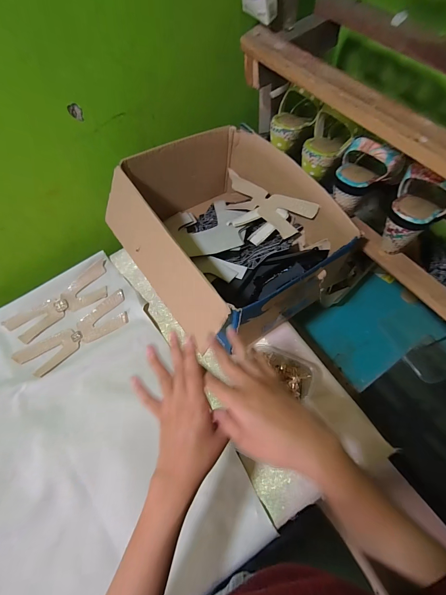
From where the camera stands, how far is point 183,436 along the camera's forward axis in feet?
1.030

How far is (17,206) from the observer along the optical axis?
0.534 meters

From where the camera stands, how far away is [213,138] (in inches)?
23.21

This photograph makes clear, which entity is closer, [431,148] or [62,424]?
[431,148]

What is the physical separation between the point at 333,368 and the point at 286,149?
1.515ft

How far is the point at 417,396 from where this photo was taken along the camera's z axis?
906mm

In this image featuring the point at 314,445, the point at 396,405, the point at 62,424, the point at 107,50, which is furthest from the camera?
the point at 396,405

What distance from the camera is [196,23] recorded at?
489mm

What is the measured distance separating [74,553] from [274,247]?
0.590 metres

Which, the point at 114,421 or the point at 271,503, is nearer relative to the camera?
the point at 271,503

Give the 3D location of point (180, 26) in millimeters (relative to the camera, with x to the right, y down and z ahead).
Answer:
(-69, -437, 481)

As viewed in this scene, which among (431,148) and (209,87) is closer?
(431,148)

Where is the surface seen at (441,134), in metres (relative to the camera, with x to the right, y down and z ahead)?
(0.254, -0.189, 0.346)

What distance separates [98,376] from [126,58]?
0.537m

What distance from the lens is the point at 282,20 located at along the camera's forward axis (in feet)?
1.633

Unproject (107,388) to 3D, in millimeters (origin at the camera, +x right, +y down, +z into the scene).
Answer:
(-214, 168, 551)

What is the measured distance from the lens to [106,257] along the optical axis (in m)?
0.665

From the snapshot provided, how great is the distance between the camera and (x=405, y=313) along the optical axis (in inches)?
27.58

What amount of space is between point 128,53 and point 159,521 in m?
0.630

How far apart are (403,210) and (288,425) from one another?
0.346 m

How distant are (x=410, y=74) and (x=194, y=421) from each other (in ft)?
2.572

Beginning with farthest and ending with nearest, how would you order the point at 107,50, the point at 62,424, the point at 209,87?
1. the point at 209,87
2. the point at 62,424
3. the point at 107,50

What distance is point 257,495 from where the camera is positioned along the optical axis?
470 millimetres
